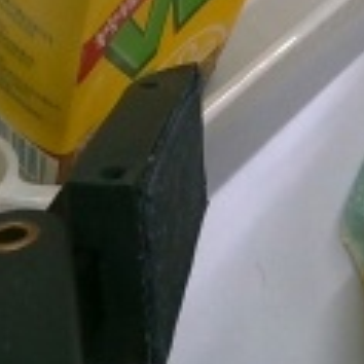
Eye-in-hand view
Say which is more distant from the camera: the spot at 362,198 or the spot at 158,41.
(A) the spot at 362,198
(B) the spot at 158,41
(A) the spot at 362,198
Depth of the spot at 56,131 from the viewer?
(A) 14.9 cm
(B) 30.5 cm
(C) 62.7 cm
(A) 14.9 cm
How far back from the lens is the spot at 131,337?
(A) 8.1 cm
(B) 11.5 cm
(A) 8.1 cm
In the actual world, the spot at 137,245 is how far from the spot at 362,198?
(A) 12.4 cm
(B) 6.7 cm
(A) 12.4 cm
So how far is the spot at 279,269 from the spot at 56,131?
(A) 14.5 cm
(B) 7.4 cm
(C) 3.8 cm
(B) 7.4 cm
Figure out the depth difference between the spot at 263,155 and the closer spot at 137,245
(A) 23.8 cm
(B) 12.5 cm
(B) 12.5 cm
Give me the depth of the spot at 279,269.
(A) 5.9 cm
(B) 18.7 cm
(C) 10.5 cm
(B) 18.7 cm
